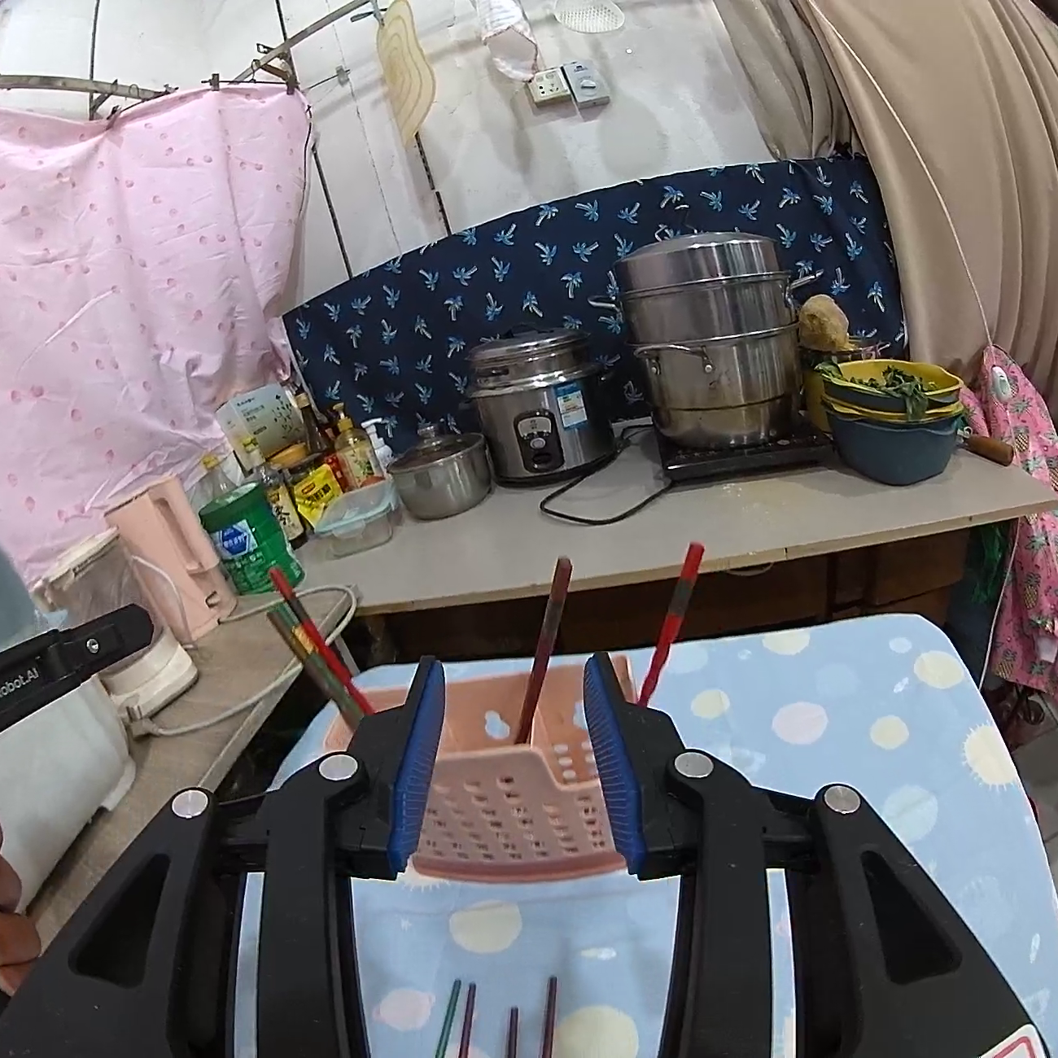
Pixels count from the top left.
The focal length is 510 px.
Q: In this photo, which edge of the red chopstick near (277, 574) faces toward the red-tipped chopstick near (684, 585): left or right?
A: Right.
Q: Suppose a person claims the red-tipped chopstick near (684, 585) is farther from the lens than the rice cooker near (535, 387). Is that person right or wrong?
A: Wrong.
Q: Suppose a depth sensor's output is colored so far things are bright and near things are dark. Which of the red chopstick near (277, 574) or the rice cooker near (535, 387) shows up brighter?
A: The rice cooker.
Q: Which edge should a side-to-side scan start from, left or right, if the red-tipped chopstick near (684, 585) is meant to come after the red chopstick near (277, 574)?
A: Left.
